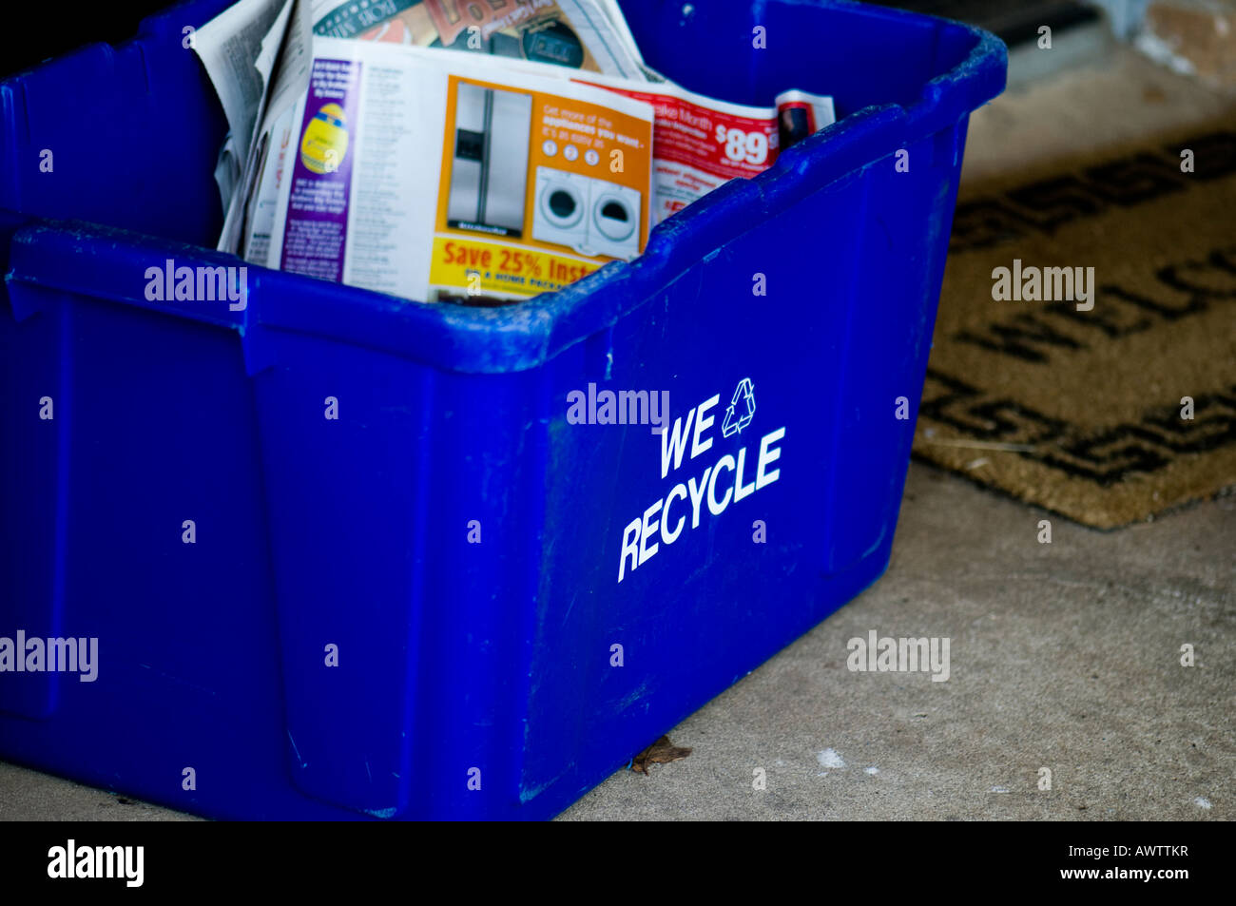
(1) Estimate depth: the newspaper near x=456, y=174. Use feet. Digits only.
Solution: 6.0
